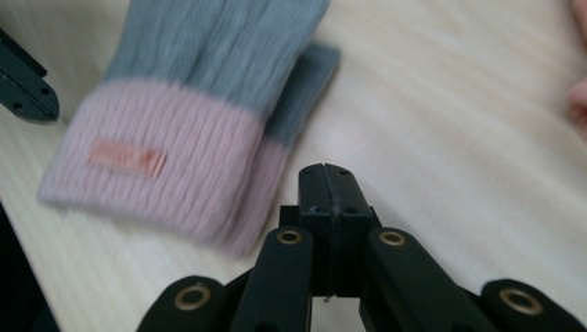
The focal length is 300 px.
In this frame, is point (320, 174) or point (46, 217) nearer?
point (320, 174)

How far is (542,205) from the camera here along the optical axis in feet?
0.417

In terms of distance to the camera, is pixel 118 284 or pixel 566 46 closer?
pixel 118 284

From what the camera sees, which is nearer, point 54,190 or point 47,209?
point 54,190

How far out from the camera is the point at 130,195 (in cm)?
11.5

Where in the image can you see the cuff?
(166, 166)

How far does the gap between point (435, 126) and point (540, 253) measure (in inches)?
2.66

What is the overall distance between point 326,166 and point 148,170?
0.225 ft

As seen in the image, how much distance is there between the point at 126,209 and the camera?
0.115 meters

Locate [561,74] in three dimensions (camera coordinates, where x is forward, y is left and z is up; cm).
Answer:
(15.0, -13.5, 4.6)

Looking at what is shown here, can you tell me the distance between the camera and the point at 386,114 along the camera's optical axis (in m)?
0.150

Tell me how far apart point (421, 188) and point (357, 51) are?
0.083 meters

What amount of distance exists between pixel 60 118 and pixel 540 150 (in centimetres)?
24.8

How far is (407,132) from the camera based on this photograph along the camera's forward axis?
5.74 inches

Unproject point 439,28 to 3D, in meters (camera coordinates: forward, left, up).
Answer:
(0.168, -0.082, 0.077)

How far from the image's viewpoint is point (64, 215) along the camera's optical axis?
0.146 m

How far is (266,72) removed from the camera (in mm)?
135

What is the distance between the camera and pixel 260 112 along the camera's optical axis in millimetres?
130
